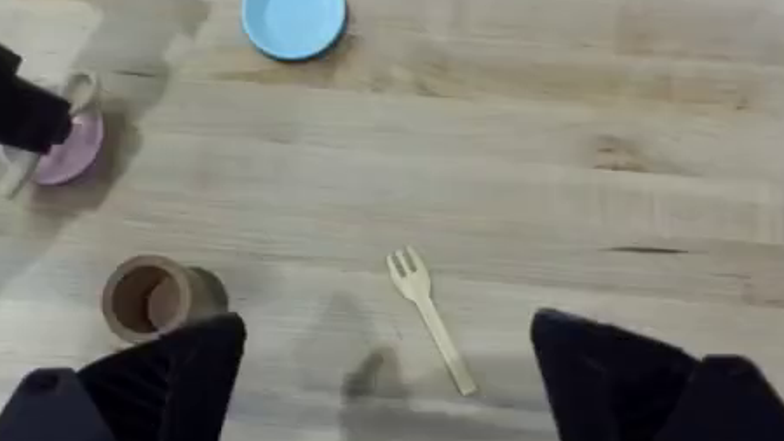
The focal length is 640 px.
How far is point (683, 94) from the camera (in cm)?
47.2
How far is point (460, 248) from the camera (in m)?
0.461
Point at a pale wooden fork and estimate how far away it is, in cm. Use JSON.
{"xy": [432, 319], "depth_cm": 44.9}
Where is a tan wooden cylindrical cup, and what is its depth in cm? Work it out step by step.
Location: (147, 297)
Edges: (104, 312), (212, 273)
Apparent size = sqrt((212 - 104)^2 + (312 - 273)^2) = 115 px
True size: about 8.3 cm
Depth = focal length * true size / apparent size = 640 * 8.3 / 115 = 46.2 cm
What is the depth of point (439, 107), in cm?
47.7
